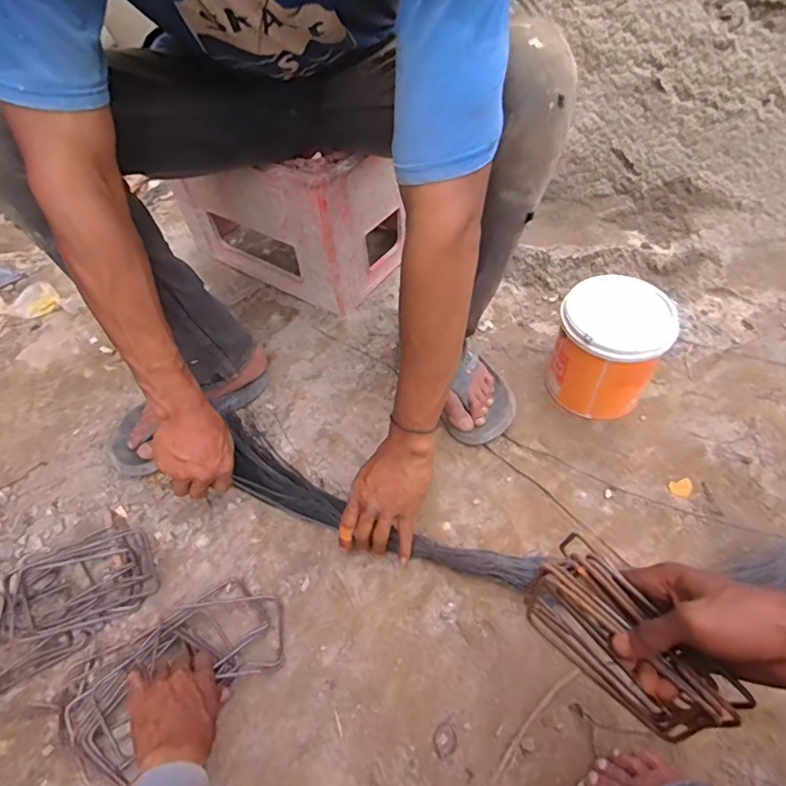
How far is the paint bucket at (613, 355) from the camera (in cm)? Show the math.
Edge pixels: (612, 274), (612, 420)
True span ≈ 22.7 cm
Span in pixels = 420 - 274 = 146 px
Focal length ≈ 530 px
Depth = focal length · true span / span in pixels = 530 · 22.7 / 146 = 82.4 cm
